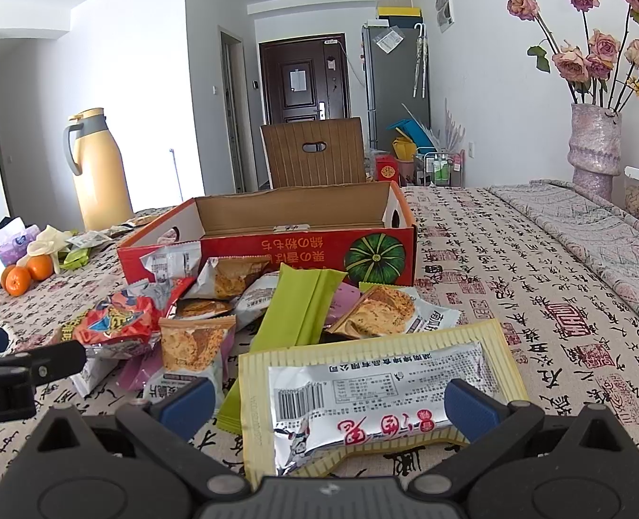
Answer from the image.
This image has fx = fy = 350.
Measured from the camera, the spot at (261, 183) sits behind the spot at (57, 333) by 423.4 cm.
As for the spot at (531, 262) and the spot at (208, 501), the farther away is the spot at (531, 262).
The distance from the camera to the spot at (330, 39) is 420.7 cm.
Looking through the camera, the spot at (318, 110) is about 464.6 cm away.
Judging by eye, the spot at (505, 275) is 36.4 cm from the camera.
The real-world distance between the spot at (261, 183) and the spot at (57, 333) is approximately 439.5 cm.
